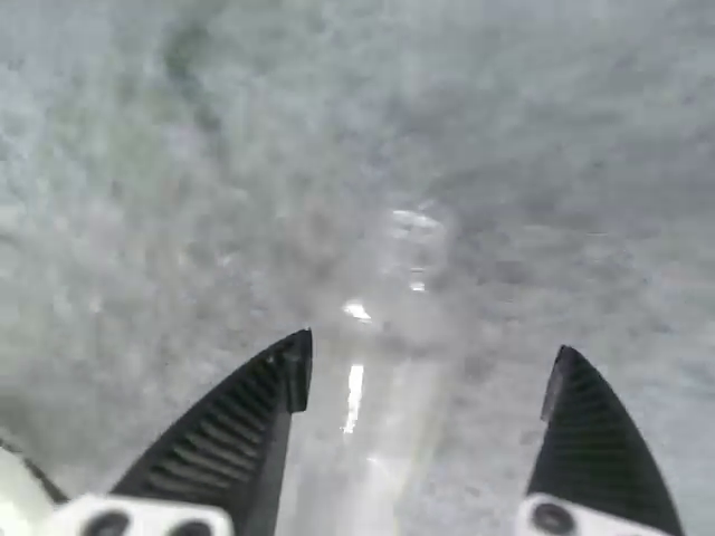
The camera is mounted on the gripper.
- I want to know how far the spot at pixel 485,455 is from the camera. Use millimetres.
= 182
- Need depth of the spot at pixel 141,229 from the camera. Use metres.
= 0.156
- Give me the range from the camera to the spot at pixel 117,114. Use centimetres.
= 14.1
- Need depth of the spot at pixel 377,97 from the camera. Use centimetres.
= 13.1
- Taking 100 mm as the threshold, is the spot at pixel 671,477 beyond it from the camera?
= yes
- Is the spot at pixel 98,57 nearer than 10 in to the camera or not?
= yes
